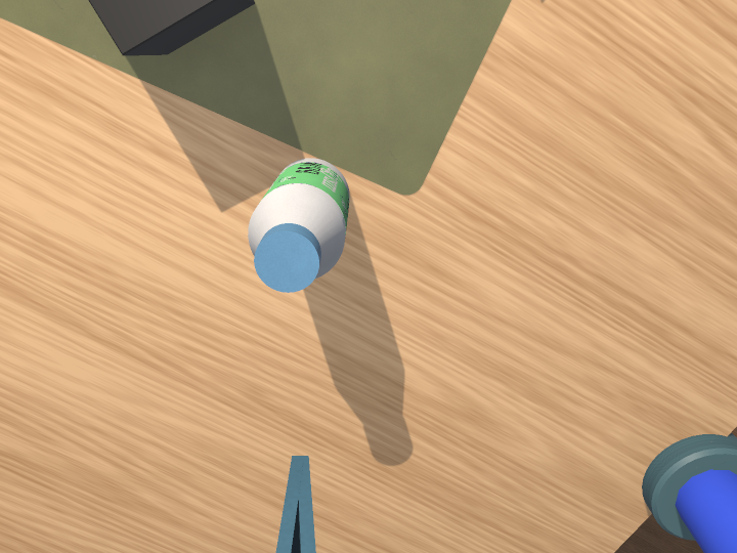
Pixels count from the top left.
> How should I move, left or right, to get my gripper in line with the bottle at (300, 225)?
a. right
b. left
a
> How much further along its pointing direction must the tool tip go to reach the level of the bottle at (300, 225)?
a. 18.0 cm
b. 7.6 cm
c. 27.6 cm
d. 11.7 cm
a
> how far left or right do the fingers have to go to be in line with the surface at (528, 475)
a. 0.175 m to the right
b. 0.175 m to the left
a
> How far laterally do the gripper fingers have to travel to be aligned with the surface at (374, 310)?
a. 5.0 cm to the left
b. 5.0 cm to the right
b
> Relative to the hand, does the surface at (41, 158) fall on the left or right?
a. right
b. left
b
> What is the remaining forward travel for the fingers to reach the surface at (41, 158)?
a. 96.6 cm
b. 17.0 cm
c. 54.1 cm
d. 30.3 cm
d
